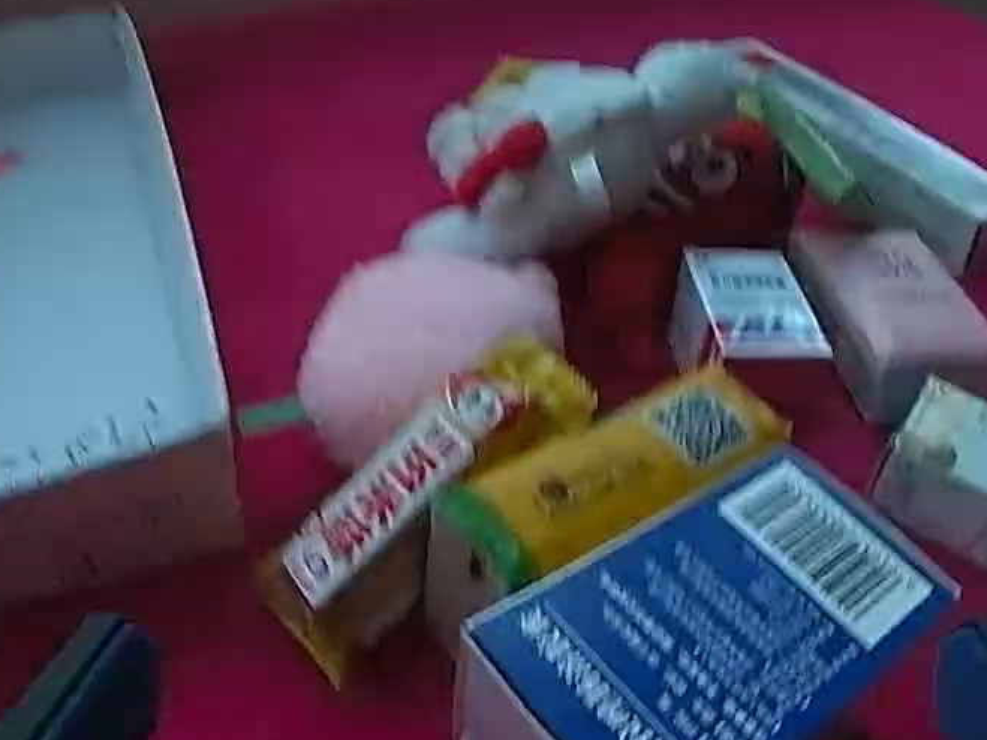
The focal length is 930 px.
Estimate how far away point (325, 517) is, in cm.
20.5
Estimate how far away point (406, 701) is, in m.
0.197
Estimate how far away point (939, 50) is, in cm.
60.3
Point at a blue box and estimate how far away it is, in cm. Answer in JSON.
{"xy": [650, 685], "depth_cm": 15.3}
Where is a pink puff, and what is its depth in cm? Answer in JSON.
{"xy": [409, 319], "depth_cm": 23.1}
